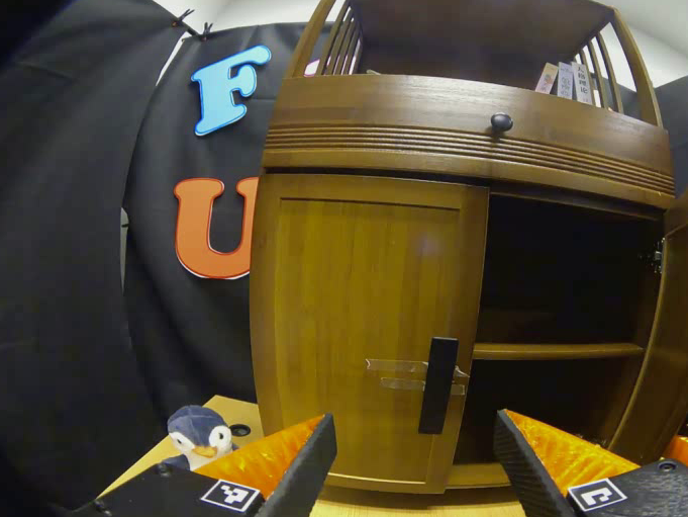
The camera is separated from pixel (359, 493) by 0.43 meters.
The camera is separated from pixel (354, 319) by 0.35 meters.
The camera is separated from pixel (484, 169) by 0.31 meters.
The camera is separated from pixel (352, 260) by 0.35 meters.
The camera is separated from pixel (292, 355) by 0.37 meters.
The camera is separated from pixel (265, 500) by 0.07 meters.
